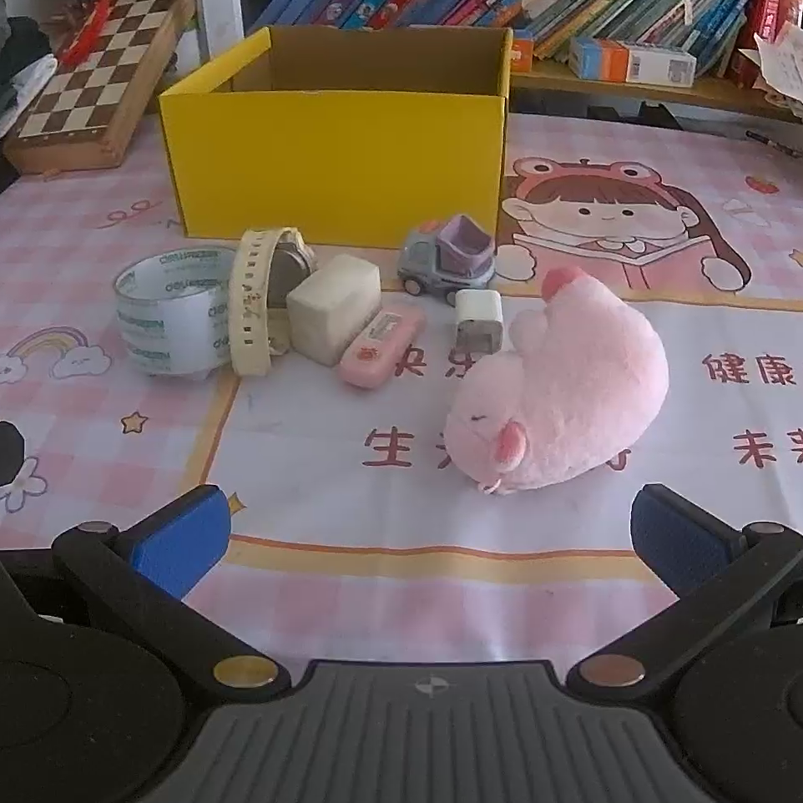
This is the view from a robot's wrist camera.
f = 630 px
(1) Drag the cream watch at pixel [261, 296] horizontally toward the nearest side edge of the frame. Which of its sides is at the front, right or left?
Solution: left
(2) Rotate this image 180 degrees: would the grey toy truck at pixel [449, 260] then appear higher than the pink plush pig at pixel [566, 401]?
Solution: no
